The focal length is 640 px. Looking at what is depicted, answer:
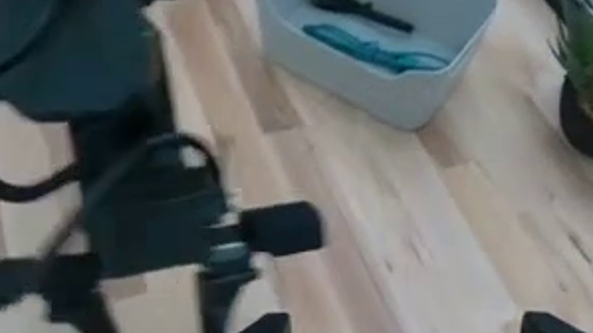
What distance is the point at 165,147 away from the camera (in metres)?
0.322

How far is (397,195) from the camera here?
0.546 m

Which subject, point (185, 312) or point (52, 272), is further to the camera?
point (185, 312)

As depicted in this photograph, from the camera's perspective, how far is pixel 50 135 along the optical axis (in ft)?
1.863

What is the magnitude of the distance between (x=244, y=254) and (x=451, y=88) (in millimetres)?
310

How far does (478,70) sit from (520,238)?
0.196 metres

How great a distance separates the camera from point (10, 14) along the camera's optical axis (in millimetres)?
264

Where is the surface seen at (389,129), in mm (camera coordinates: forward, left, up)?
(591, -86, 33)

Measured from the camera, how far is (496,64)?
64.9 cm

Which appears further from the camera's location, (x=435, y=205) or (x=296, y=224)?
(x=435, y=205)

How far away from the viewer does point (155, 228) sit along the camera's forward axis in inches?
11.11

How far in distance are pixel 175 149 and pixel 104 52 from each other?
72 millimetres

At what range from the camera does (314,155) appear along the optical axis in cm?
56.8

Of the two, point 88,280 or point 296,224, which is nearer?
point 88,280

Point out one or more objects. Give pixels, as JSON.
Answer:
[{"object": "teal cable", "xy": [377, 50]}, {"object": "black cable", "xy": [357, 6]}]

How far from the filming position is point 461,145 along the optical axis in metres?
0.583

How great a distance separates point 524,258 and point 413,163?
4.99 inches

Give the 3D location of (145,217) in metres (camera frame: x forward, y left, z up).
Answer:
(0.280, 0.064, -0.022)
